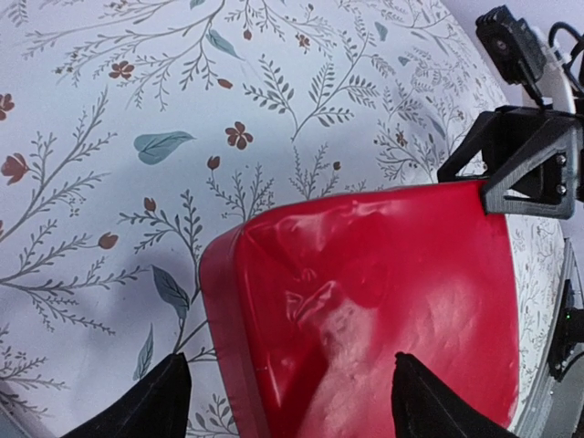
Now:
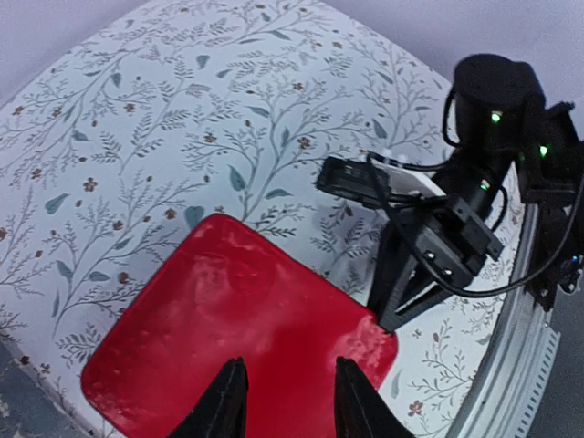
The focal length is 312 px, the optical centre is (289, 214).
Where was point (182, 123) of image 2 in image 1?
[372, 102]
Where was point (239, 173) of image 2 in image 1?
hidden
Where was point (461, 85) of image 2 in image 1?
moved
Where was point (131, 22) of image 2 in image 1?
out of view
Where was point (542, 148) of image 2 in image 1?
out of view
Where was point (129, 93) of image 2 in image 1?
[300, 20]
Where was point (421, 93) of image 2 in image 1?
hidden
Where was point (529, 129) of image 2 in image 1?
moved
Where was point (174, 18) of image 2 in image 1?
out of view
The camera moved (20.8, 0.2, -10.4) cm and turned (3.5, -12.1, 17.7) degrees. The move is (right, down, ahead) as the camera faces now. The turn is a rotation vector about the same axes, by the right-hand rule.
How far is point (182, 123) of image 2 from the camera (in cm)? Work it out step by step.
Match in image 1: (372, 102)
Lens distortion: too large to triangulate
Estimated depth ≈ 33.0 cm
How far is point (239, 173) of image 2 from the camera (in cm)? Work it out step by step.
Match in image 1: hidden, so can't triangulate
Estimated depth ≈ 32.0 cm
